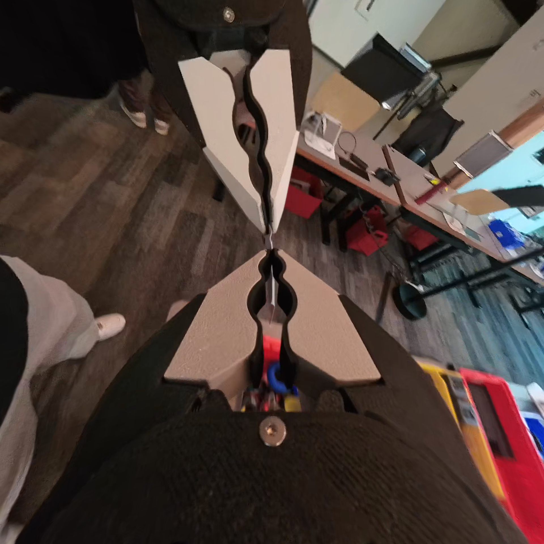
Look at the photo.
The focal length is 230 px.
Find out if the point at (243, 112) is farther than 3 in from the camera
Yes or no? yes
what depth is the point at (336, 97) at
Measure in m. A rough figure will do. 1.22 m
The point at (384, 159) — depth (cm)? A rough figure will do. 183 cm
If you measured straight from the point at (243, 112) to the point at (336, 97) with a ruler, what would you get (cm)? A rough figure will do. 137 cm
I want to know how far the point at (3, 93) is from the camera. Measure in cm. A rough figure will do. 136 cm
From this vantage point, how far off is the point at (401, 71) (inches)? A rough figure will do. 39 in
